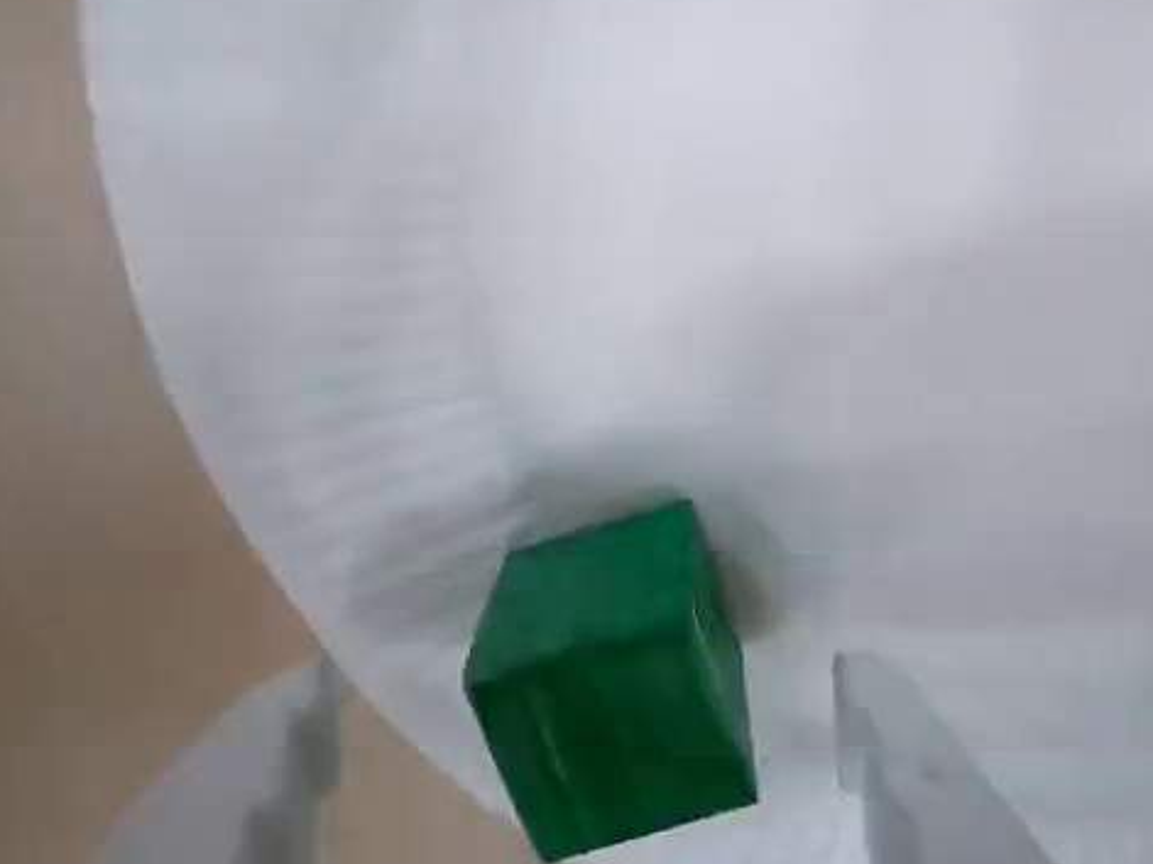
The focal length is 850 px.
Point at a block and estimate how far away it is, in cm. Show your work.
Location: (603, 669)
Opposite edges: (563, 537), (651, 830)
Span in pixels = sqrt((651 - 563)^2 + (830 - 537)^2) = 306 px
Actual span: about 2.9 cm
Depth = focal length * actual span / span in pixels = 850 * 2.9 / 306 = 8.1 cm
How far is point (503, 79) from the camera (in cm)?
7.6
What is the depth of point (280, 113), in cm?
7.7
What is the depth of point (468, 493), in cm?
9.1
